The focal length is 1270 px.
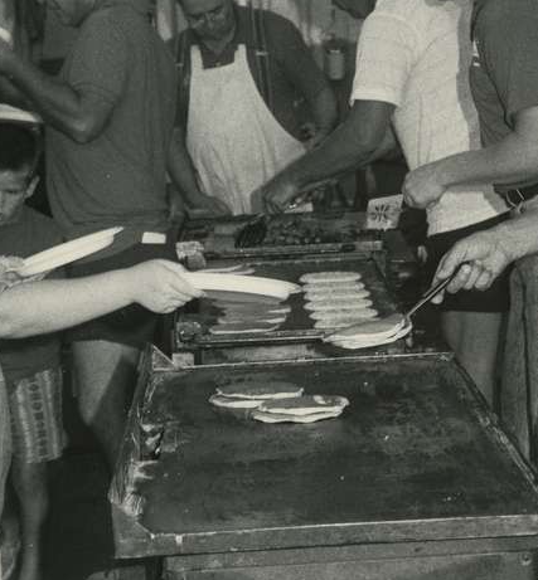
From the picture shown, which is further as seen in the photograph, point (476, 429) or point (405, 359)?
point (405, 359)

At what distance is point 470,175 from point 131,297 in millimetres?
1164

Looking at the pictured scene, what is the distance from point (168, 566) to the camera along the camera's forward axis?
186cm

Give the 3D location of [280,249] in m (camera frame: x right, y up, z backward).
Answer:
(0.03, 0.12, -3.76)

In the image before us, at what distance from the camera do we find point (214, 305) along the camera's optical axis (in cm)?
328

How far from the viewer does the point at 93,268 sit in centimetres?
365

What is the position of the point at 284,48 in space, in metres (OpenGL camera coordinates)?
(0.06, 0.91, -4.78)

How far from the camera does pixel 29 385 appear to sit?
369 centimetres

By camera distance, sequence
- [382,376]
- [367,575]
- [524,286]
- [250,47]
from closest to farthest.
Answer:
1. [367,575]
2. [382,376]
3. [524,286]
4. [250,47]

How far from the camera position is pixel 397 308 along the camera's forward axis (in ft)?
10.2

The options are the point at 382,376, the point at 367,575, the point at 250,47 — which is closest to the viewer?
the point at 367,575

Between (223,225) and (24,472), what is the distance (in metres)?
1.01

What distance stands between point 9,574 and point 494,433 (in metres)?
2.11

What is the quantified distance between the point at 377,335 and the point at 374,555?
0.88 metres

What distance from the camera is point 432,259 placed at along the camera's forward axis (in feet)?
11.6

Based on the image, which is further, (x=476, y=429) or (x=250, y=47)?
(x=250, y=47)

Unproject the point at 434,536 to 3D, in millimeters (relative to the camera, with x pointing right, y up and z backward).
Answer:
(234, -350, -1812)

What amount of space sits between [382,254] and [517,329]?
441 millimetres

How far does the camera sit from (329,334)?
281 cm

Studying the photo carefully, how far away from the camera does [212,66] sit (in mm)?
4732

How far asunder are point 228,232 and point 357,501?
2198 mm

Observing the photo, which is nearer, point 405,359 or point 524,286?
point 405,359

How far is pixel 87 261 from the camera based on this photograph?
143 inches
